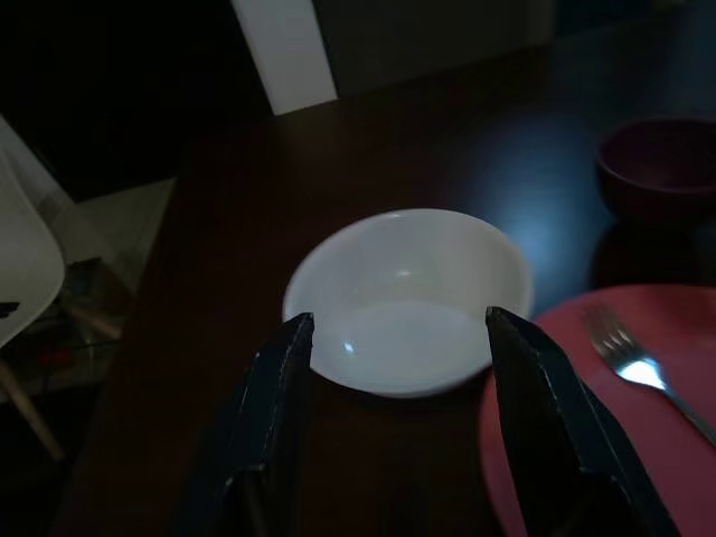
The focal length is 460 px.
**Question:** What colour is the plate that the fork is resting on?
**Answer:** The plate is reddish pink.

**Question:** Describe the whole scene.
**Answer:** A white bowl sits on a dark table in a dimly lit room, with the two black gripper fingers in front of it. To the right there is a reddish-pink plate with a metal fork on it, and a dark purplish bowl behind the plate. Part of a white chair can be seen on the left.

**Question:** Is the spot at column 59, row 275 further back in the scene than the white bowl located at column 403, row 291? (Y/N)
**Answer:** Y

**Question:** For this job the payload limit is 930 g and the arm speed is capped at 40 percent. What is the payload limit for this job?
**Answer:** The payload limit is 930 g.

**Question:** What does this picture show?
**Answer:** It shows a gripper's view of tableware on a dark table, including bowls, a plate and a fork.

**Question:** farther from camera: the spot at column 544, row 376 or the spot at column 383, row 314?
**Answer:** the spot at column 383, row 314

**Question:** I need to know: is the spot at column 158, row 262 nearer the camera than the spot at column 177, row 363 is? (Y/N)
**Answer:** N

